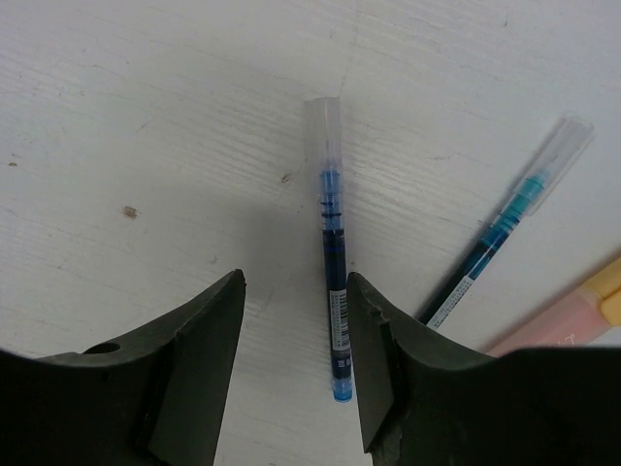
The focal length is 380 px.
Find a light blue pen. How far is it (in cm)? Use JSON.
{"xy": [570, 138], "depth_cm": 17.0}
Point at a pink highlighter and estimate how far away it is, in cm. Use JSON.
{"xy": [587, 313], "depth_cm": 17.2}
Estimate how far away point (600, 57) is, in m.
0.164
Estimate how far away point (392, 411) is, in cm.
7.1
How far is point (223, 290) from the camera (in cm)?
11.9
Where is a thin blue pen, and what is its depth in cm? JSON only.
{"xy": [324, 112], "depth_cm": 16.7}
